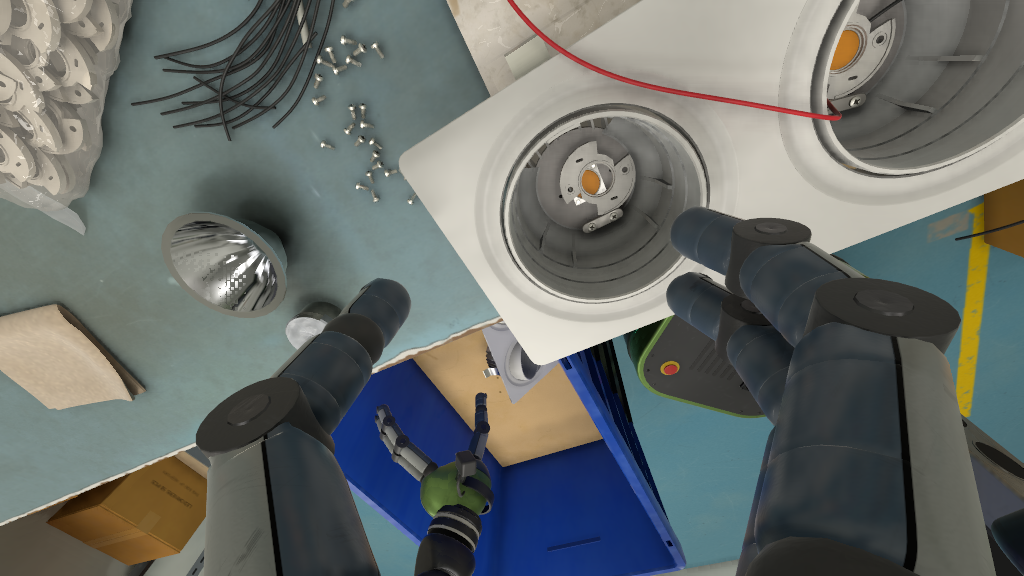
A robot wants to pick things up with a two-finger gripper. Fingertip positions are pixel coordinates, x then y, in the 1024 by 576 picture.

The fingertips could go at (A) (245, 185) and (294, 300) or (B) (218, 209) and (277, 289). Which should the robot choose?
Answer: A

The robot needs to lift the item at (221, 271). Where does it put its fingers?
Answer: [[200, 191], [304, 298]]

